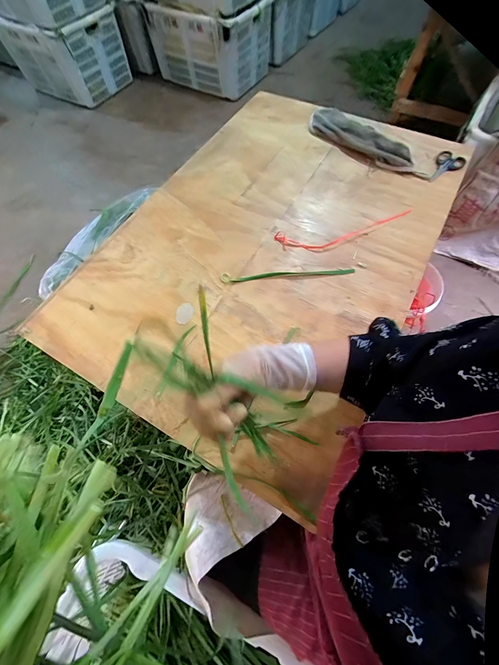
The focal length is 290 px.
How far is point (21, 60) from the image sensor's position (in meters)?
1.88

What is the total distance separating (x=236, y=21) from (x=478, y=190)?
1530 millimetres

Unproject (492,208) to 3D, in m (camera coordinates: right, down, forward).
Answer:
(0.982, -0.503, 1.159)

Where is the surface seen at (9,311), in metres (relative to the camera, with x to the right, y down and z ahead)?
(-1.005, -0.088, 1.196)

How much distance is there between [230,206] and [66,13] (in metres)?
1.89

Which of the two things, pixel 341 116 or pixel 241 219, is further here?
pixel 341 116

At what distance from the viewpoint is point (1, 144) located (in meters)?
1.79

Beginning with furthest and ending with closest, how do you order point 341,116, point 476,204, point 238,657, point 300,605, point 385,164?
1. point 476,204
2. point 341,116
3. point 385,164
4. point 238,657
5. point 300,605

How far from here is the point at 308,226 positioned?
2.042 feet

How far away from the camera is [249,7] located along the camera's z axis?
5.034 feet

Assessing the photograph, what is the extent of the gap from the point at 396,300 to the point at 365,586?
444mm

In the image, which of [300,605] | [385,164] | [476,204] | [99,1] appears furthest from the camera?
[99,1]

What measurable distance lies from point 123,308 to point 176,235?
0.20m

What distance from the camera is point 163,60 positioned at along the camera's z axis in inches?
75.05

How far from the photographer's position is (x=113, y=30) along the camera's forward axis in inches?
67.22

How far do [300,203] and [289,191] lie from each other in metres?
0.05

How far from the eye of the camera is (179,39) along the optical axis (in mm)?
1699

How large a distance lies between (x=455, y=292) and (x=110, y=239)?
4.357 feet

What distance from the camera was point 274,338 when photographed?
506mm

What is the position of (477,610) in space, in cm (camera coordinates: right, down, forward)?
(14.1, 17.2, 17.7)

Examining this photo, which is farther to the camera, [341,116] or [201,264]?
[341,116]

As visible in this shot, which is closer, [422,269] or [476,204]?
[422,269]

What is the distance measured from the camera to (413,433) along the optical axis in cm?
23.4
